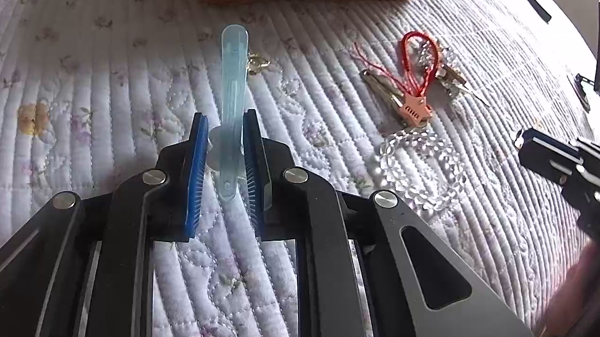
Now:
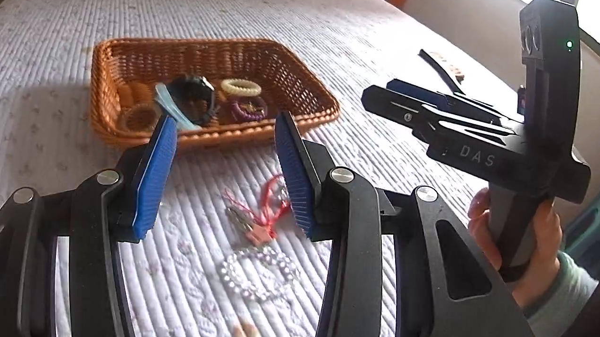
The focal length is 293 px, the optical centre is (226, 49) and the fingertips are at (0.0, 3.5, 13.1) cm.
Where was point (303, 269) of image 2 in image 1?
[463, 162]
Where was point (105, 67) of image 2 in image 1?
out of view
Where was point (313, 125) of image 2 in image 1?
out of view
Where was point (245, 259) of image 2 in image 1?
[399, 149]
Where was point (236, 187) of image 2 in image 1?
[365, 44]
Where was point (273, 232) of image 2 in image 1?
[428, 106]
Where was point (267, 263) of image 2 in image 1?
[425, 155]
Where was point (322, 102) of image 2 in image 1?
out of view
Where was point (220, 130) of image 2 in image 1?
out of view
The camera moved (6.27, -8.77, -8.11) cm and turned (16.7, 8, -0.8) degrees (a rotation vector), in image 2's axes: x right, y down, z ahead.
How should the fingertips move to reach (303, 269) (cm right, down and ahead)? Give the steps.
Same point in image 1: (463, 162)
Lens distortion: too large to triangulate
Estimated depth ~ 20.5 cm
Right of the camera ~ 7.0 cm
Down from the camera ~ 20.1 cm
Offset = (right, down, depth) - fingertips = (7.0, 20.1, 20.5) - (0.0, 3.5, 13.1) = (7.0, 16.6, 7.4) cm
Between the fingers? no
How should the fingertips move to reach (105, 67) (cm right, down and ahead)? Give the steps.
Same point in image 1: out of view, so can't triangulate
Estimated depth ~ 33.7 cm
Right of the camera ~ -14.9 cm
Down from the camera ~ 2.2 cm
Offset = (right, down, depth) - fingertips = (-14.9, 2.2, 33.7) - (0.0, 3.5, 13.1) = (-14.9, -1.3, 20.6) cm
Between the fingers? no
